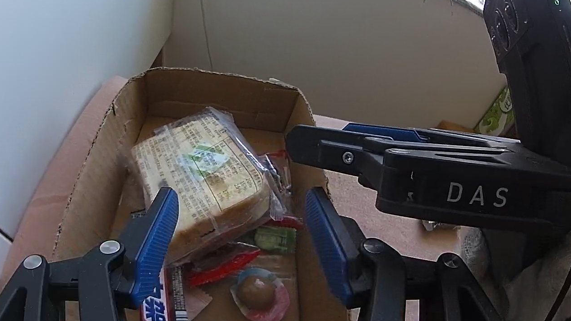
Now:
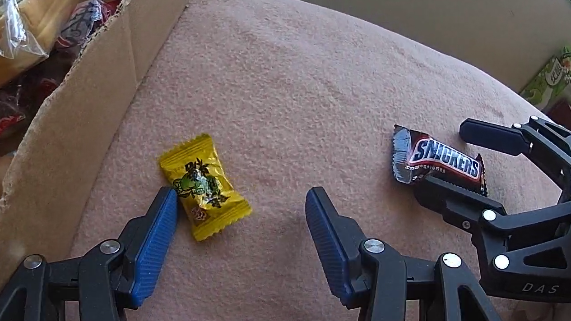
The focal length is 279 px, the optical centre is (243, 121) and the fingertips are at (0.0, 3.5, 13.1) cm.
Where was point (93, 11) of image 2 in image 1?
[269, 164]
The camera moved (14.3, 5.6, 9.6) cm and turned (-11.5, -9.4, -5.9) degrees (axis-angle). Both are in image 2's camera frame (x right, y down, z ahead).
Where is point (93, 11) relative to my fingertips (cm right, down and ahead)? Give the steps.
In image 1: (269, 164)
Lens distortion: too large to triangulate
Depth ~ 12.9 cm
Right of the camera ~ -8.3 cm
Down from the camera ~ -6.1 cm
From the fingertips = (right, down, depth) - fingertips = (-8.3, -6.1, 12.9) - (0.0, 3.5, 13.1) = (-8.3, -9.6, -0.2) cm
Between the fingers? no
